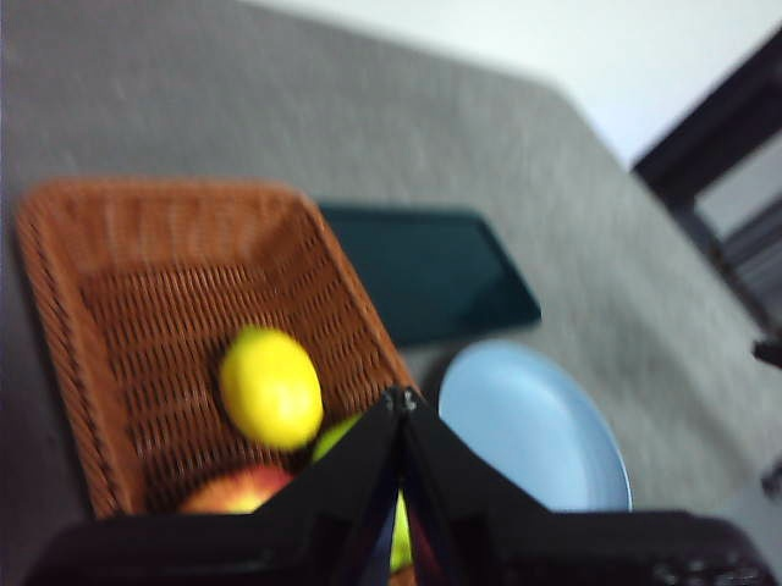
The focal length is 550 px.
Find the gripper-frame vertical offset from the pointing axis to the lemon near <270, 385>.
86 mm down
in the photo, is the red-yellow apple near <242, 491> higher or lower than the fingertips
lower
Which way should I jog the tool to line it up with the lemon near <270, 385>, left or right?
left
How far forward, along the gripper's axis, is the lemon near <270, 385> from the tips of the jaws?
160 mm
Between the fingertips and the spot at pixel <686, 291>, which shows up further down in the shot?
the fingertips
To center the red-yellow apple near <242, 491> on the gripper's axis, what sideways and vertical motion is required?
73 mm to the left, then 104 mm down
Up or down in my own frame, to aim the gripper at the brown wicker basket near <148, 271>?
down
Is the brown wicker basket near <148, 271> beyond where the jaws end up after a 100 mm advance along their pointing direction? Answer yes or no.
yes
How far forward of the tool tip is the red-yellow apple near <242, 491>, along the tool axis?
94 mm
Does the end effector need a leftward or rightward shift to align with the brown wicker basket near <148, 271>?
left
